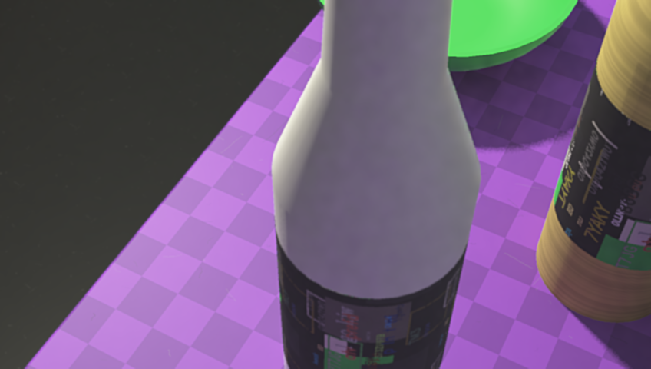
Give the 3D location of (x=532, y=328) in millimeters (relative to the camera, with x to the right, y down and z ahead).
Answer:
(88, 61, 382)

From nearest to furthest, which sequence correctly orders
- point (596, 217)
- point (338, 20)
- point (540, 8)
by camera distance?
point (338, 20)
point (596, 217)
point (540, 8)

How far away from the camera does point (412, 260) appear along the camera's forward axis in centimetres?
24.5

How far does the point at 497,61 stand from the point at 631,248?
0.138m

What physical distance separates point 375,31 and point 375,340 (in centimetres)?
11.1

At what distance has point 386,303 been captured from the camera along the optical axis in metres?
0.259

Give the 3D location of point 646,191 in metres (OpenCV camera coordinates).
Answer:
(0.114, 0.003, 0.318)

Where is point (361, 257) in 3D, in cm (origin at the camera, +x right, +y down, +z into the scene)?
(1.0, 1.9, 24.1)

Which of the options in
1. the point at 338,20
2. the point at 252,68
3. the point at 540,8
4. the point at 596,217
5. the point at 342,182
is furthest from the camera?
the point at 252,68

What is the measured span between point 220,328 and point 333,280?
5.51 inches

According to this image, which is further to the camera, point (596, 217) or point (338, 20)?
point (596, 217)

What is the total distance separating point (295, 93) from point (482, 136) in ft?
0.327

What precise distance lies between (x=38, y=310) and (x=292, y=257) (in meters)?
1.315

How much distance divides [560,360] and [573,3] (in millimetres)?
190

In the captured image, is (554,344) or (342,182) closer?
(342,182)

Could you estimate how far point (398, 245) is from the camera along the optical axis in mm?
238

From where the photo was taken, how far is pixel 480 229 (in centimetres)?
41.5

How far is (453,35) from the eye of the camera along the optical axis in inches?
19.45

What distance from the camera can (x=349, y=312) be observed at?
264 millimetres

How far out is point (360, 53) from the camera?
0.676ft

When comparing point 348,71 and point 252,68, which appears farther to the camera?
point 252,68

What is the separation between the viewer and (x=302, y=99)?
0.239 metres

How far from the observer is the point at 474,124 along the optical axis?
0.457 metres
